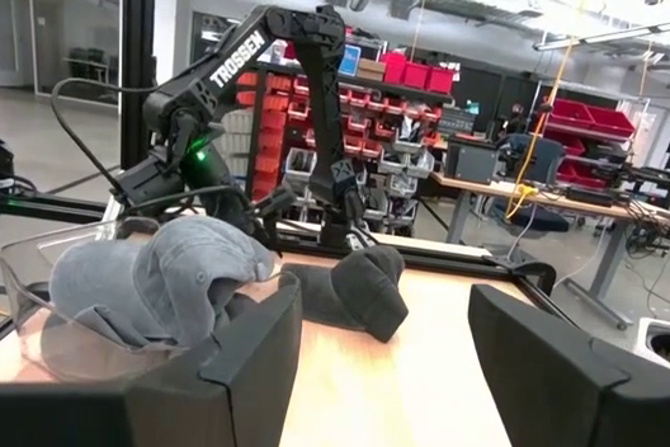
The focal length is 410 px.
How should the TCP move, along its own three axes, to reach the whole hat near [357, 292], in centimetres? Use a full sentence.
Using the gripper's own axes, the move from the fingertips to the whole hat near [357, 292] is 0.5 centimeters right, 20.7 centimeters down and 37.8 centimeters forward.
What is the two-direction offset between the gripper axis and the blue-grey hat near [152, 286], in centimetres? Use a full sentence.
The alignment correction needed for the blue-grey hat near [152, 286] in the gripper's frame is 17.2 centimeters left and 10.7 centimeters down.
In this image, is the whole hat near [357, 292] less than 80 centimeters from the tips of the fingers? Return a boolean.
True
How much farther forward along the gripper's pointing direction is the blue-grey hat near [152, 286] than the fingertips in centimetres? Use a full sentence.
The fingertips would come level with the blue-grey hat near [152, 286] after a forward move of 20.7 centimeters.
